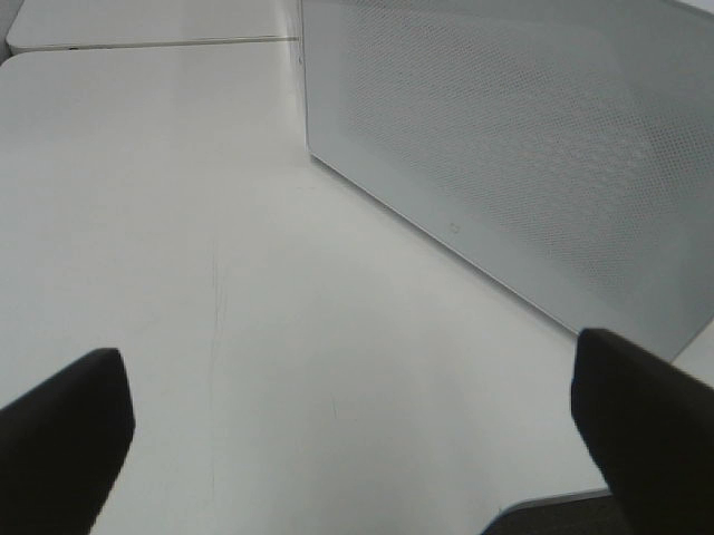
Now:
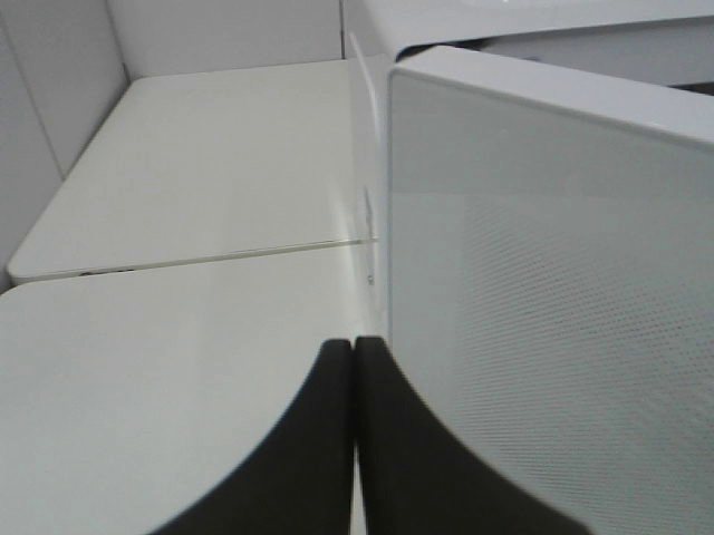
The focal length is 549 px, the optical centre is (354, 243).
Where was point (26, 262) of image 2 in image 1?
[21, 34]
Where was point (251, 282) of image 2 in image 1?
[209, 62]
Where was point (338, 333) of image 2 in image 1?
[276, 99]
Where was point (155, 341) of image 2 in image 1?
[137, 96]
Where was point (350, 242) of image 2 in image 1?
[289, 38]
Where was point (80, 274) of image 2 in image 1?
[68, 49]
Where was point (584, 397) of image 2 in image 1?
[401, 86]
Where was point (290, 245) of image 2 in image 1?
[240, 38]
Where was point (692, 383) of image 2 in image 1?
[443, 63]
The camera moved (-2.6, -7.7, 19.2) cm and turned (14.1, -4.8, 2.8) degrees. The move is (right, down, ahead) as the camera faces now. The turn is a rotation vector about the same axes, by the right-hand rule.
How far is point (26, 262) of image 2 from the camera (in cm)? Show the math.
Same point in image 1: (21, 34)
Lens distortion: small
Without the rotation = (21, 34) rotated by (-14.1, 4.8, -2.8) degrees = (91, 197)
Parallax in x = 91 - 26 = 65 px
Pixels from centre = 91 - 354 = -263 px
Depth = (focal length × move right - pixels from centre × move ahead) / parallax = (549 × (-2.6) - (-263) × 19.2) / 65 = (-1427.4 - (-5049.6)) / 65 = 3622.2 / 65 = 55.7 cm
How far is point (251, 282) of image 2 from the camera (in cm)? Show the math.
Same point in image 1: (209, 62)
Lens distortion: small
Without the rotation = (209, 62) rotated by (-14.1, 4.8, -2.8) degrees = (258, 211)
Parallax in y = 211 - 282 = -71 px
Pixels from centre = 211 - 243 = -32 px
Depth = (focal length × move down - pixels from centre × move ahead) / parallax = (549 × (-7.7) - (-32) × 19.2) / (-71) = (-4227.3 - (-614.4)) / (-71) = -3612.9 / (-71) = 50.9 cm
